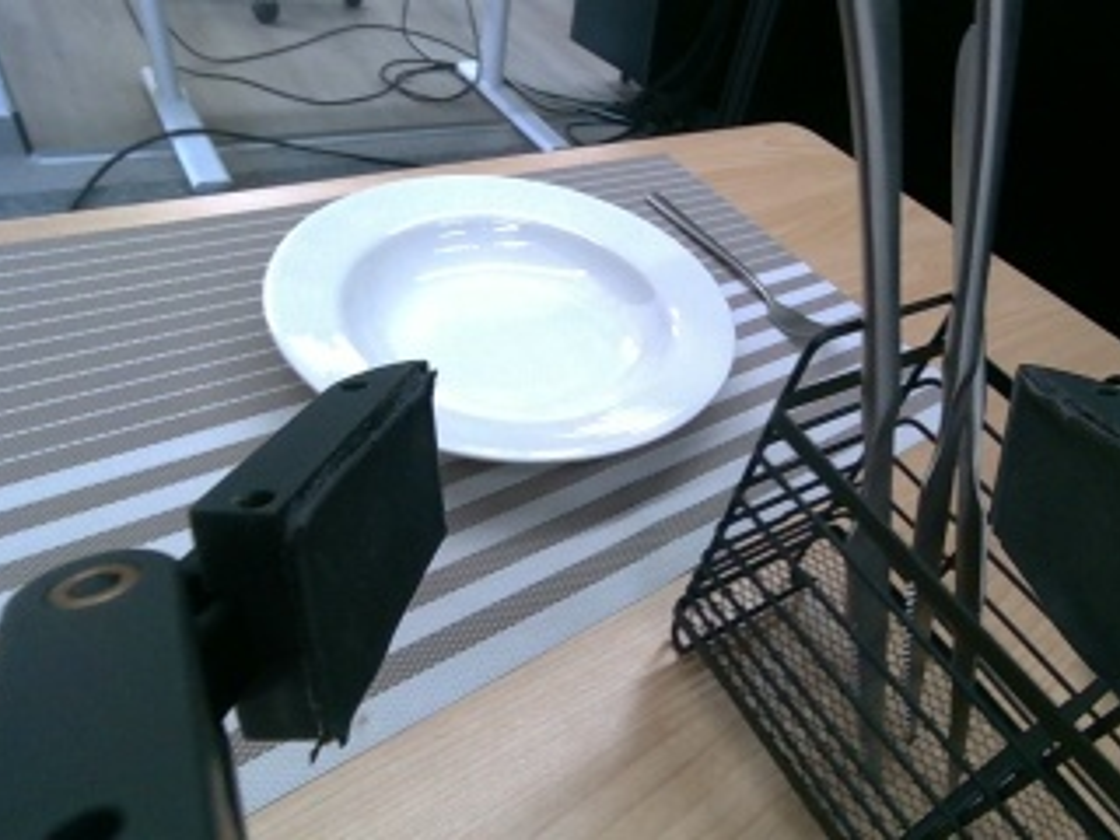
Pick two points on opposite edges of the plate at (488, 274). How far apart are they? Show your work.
True size: about 20.4 cm
Opposite edges: (267, 318), (729, 318)
Size in pixels = 729 - 267 = 462 px
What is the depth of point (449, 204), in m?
0.401
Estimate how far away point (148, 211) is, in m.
0.390
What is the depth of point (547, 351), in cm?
36.9
